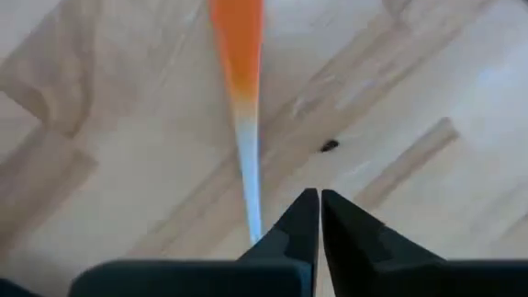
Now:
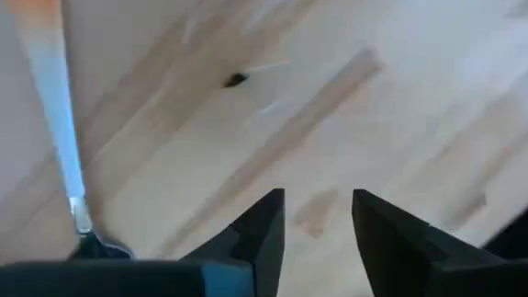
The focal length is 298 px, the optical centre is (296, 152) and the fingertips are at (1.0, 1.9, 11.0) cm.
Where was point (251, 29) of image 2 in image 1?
[344, 106]
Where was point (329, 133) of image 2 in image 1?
[408, 194]
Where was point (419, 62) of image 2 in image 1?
[497, 132]
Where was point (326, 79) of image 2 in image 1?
[407, 145]
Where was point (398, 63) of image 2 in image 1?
[477, 133]
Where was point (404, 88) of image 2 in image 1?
[482, 155]
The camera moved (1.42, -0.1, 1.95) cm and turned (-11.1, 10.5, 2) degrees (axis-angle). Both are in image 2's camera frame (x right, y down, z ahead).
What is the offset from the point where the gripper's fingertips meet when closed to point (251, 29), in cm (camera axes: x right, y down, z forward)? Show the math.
Match in image 1: (344, 106)
Lens distortion: small
Without the rotation = (344, 106) rotated by (11.1, -10.5, -2) degrees = (287, 44)
Disparity in x = 287 - 251 = 36 px
Pixels from centre = 287 - 296 = -9 px
Depth = (focal length · move right - pixels from centre · move ahead) / disparity = (298 · 1.42 - (-9) · 1.95) / 36 = (423.16 - (-17.55)) / 36 = 440.71 / 36 = 12.2 cm
Right of the camera = (x - centre x) · depth / focal length = (251 - 296) · 12.2 / 298 = -1.8 cm
Down from the camera = (y - centre y) · depth / focal length = (29 - 152) · 12.2 / 298 = -5.0 cm
From the fingertips = (right, down, depth) - fingertips = (-1.8, -5.0, 12.2) - (1.0, 1.9, 11.0) = (-2.8, -6.9, 1.2) cm
Between the fingers? no
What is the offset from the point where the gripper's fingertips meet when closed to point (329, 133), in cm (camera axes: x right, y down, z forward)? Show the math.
Match in image 1: (408, 194)
Lens distortion: small
Without the rotation = (408, 194) rotated by (11.1, -10.5, -2) degrees = (349, 132)
Disparity in x = 349 - 329 = 20 px
Pixels from centre = 349 - 296 = 53 px
Depth = (focal length · move right - pixels from centre · move ahead) / disparity = (298 · 1.42 - 53 · 1.95) / 20 = (423.16 - 103.35) / 20 = 319.81 / 20 = 16.0 cm
Right of the camera = (x - centre x) · depth / focal length = (329 - 296) · 16.0 / 298 = 1.8 cm
Down from the camera = (y - centre y) · depth / focal length = (133 - 152) · 16.0 / 298 = -1.0 cm
From the fingertips = (right, down, depth) - fingertips = (1.8, -1.0, 16.0) - (1.0, 1.9, 11.0) = (0.8, -2.9, 5.0) cm
Between the fingers? no
